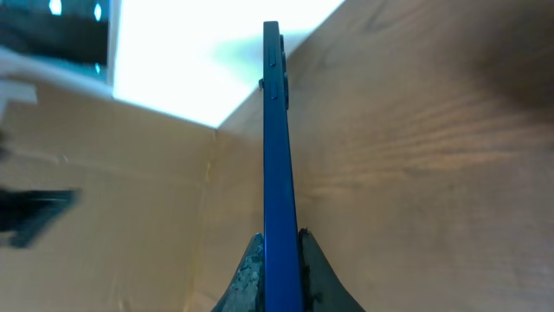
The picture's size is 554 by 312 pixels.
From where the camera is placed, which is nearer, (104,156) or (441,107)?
(441,107)

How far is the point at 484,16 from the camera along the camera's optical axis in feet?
0.90

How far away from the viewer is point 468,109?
26.6cm

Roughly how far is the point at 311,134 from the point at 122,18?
469 mm

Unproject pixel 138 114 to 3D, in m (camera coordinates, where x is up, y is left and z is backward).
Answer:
(0.128, 0.434, -0.896)

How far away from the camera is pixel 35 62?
0.78 meters

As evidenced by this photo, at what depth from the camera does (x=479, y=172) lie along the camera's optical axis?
247 mm

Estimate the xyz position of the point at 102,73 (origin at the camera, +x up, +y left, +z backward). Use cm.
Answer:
(25.3, 53.3, -86.4)

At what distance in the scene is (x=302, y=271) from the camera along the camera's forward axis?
74 mm

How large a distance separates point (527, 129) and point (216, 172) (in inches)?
31.25

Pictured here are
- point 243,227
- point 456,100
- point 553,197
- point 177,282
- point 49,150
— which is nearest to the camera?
point 553,197

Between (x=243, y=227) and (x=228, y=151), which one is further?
(x=228, y=151)

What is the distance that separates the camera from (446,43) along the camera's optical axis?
0.994 ft

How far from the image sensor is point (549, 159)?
208 mm

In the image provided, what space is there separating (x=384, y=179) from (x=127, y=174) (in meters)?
0.76

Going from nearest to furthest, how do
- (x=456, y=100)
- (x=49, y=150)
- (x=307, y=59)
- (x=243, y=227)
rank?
(x=456, y=100), (x=307, y=59), (x=243, y=227), (x=49, y=150)

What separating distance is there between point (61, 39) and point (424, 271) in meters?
0.98

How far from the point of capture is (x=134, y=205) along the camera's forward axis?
0.83m

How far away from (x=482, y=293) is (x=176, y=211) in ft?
2.70

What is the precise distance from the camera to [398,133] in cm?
33.1

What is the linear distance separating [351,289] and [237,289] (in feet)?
1.06

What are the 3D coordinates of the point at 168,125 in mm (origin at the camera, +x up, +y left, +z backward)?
(99, 355, -938)
